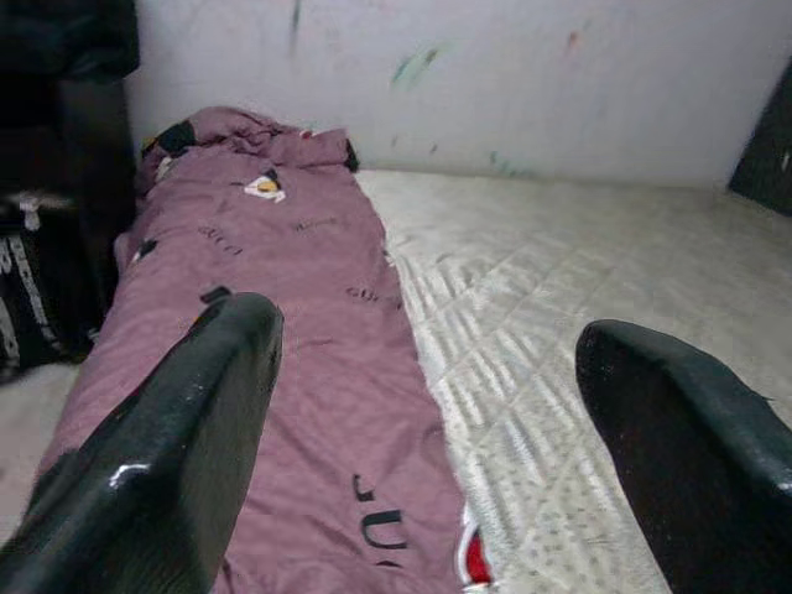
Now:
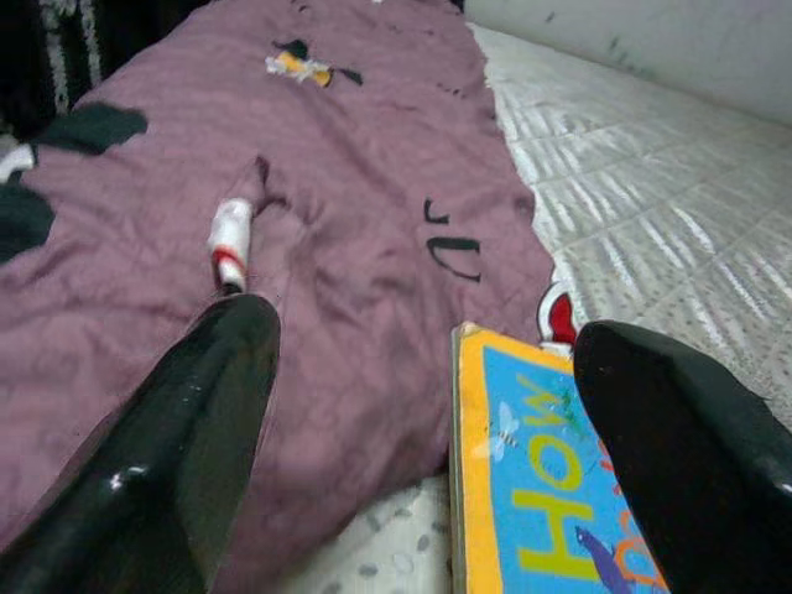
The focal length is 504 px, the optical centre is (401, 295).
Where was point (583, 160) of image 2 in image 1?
[482, 321]
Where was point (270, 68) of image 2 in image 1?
hidden
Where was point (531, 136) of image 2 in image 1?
[436, 308]
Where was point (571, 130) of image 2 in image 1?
[469, 283]
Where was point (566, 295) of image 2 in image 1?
[476, 532]
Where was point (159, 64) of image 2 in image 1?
[110, 376]
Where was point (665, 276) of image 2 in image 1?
[560, 444]
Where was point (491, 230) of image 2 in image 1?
[409, 482]
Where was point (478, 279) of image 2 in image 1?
[404, 545]
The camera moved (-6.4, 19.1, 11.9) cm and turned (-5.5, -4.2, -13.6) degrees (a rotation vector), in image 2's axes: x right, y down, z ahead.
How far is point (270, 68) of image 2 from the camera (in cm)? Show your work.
Match in image 1: hidden, so can't triangulate
Estimated depth ≈ 57.5 cm
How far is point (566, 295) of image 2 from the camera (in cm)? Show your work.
Match in image 1: (476, 532)
Lens distortion: small
Without the rotation = (476, 532) rotated by (5.5, 4.2, 13.6) degrees = (459, 492)
Disparity in y = 492 - 295 = 197 px
Pixels from centre = 492 - 295 = 197 px
Depth = (focal length · move down - pixels from centre · move ahead) / disparity = (504 · 19.1 - 197 · 11.9) / 197 = (9626.4 - 2344.3) / 197 = 7282.1 / 197 = 37.0 cm
